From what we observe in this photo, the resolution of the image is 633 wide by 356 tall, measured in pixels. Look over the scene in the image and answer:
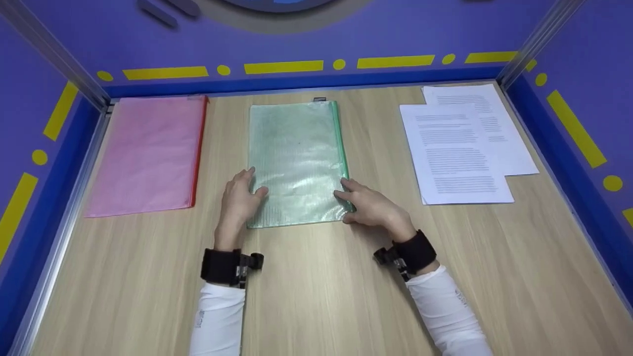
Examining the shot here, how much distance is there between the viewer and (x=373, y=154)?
663mm

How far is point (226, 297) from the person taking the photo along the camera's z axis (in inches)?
16.91

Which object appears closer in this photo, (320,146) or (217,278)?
(217,278)

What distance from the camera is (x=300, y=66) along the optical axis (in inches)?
28.75

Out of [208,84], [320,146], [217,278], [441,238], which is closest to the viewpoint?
[217,278]

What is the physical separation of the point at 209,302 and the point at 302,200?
0.274m

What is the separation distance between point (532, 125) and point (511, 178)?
9.99 inches

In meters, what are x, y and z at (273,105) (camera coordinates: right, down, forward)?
(-0.111, -0.190, 0.734)

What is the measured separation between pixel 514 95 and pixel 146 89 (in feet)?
3.607

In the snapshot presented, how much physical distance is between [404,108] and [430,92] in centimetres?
10.4

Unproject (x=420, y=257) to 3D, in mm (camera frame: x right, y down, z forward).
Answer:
(185, 145, 449)

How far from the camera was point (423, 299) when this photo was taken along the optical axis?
0.451m

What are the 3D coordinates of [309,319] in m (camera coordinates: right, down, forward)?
(-0.007, 0.275, 0.491)

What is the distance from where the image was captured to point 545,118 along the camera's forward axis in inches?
27.79

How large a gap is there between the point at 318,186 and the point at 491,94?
574 mm

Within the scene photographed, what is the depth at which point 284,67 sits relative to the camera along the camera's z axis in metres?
0.733

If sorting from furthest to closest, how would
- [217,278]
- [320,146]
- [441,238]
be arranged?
[320,146], [441,238], [217,278]

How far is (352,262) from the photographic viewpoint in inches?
21.22

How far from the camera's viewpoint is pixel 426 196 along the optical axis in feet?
1.983

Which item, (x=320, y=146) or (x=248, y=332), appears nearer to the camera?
(x=248, y=332)

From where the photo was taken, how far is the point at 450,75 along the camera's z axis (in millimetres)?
809

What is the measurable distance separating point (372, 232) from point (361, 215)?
80 millimetres

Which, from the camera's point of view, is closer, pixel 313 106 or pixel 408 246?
pixel 408 246
